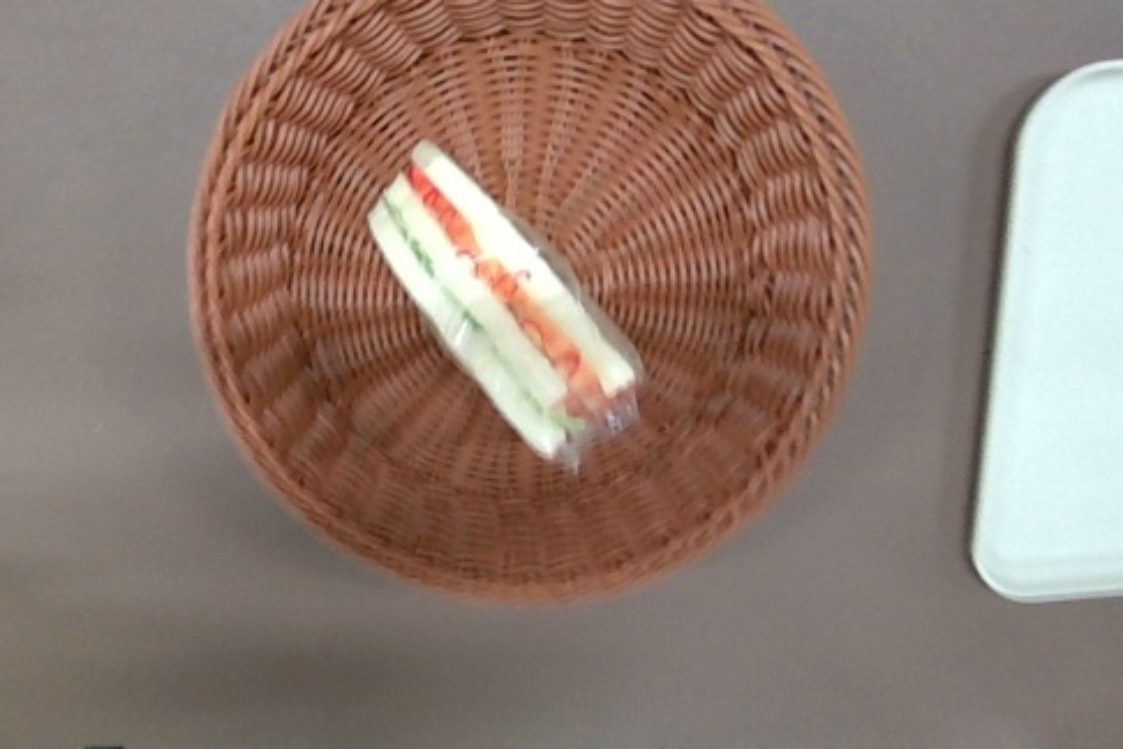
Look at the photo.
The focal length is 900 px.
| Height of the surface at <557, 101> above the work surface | 15 mm |
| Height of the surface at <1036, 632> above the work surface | 0 mm |
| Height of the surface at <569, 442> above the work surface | 131 mm |
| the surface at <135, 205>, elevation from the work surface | 0 mm |
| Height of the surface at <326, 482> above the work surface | 44 mm |
